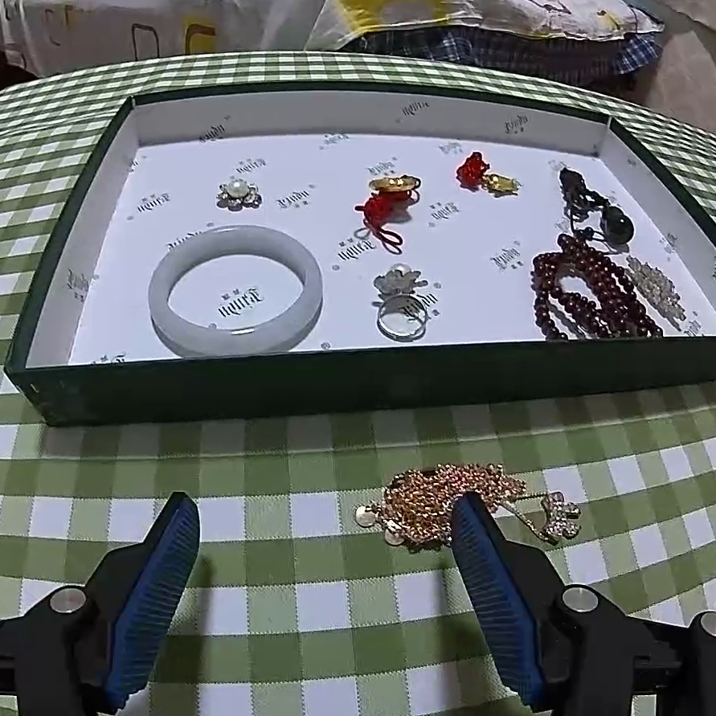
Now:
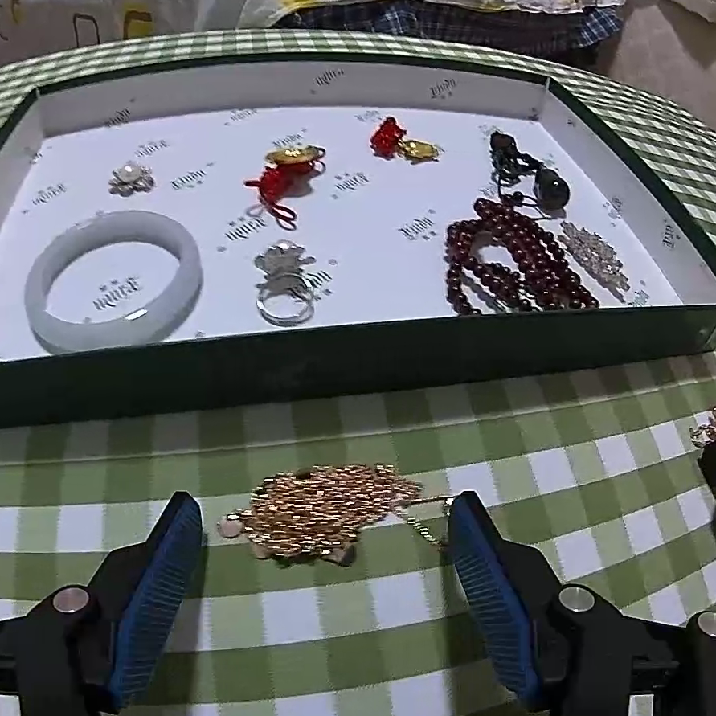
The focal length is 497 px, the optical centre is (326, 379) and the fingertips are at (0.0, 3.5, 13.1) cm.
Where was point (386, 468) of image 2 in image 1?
[496, 467]
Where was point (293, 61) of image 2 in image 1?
[379, 91]
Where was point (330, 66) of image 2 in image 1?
[414, 97]
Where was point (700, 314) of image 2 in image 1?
out of view
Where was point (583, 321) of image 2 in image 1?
[656, 347]
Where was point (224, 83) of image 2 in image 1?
[315, 108]
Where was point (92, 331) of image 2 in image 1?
[224, 337]
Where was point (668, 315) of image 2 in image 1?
out of view
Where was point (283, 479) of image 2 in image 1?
[413, 475]
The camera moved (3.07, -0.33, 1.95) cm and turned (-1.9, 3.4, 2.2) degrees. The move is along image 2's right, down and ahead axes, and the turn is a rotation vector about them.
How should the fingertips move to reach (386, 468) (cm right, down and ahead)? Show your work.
Match in image 1: (496, 467)
Lens distortion: too large to triangulate
Depth by eye: about 14.1 cm
Right of the camera = (x - centre x) * depth / focal length = (386 - 326) * 14.1 / 497 = 1.7 cm
Down from the camera = (y - centre y) * depth / focal length = (468 - 379) * 14.1 / 497 = 2.5 cm
Offset = (right, down, depth) - fingertips = (1.7, 2.5, 14.1) - (0.0, 3.5, 13.1) = (1.7, -1.0, 1.0) cm
If I closed now, would that point be between the fingertips? maybe
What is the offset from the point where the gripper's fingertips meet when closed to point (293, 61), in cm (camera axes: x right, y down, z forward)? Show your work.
Match in image 1: (379, 91)
Lens distortion: too large to triangulate
Depth by eye: about 24.3 cm
Right of the camera: about -1.9 cm
Down from the camera: about -18.3 cm
Offset = (right, down, depth) - fingertips = (-1.9, -18.3, 24.3) - (0.0, 3.5, 13.1) = (-1.9, -21.8, 11.2) cm
If I closed now, would that point be between the fingertips? no
